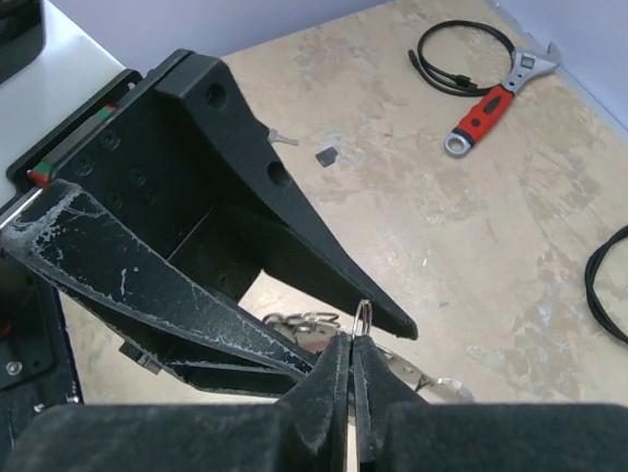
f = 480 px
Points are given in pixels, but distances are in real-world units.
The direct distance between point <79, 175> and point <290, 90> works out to 57 centimeters.
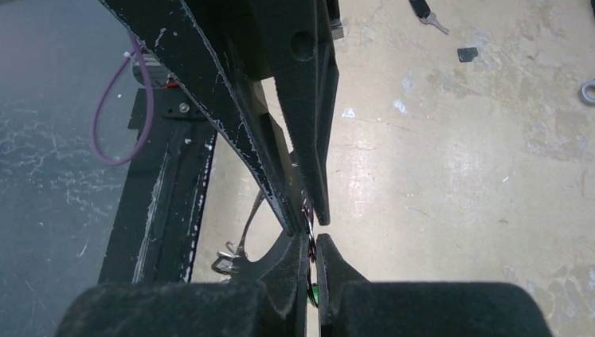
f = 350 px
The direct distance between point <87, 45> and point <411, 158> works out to 53 centimeters.
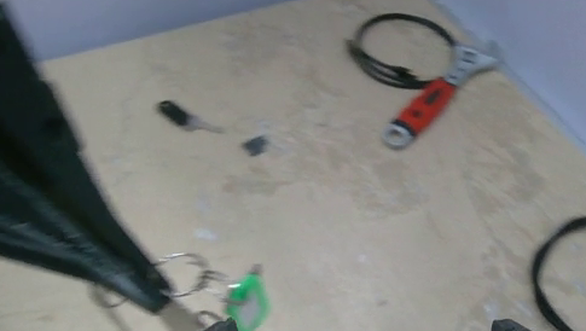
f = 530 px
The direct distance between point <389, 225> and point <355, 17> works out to 36 centimeters.
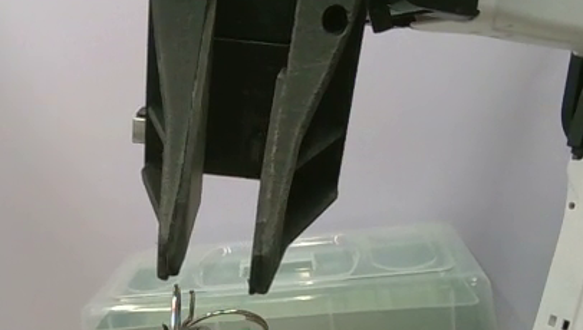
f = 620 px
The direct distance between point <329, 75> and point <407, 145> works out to 57 centimeters.
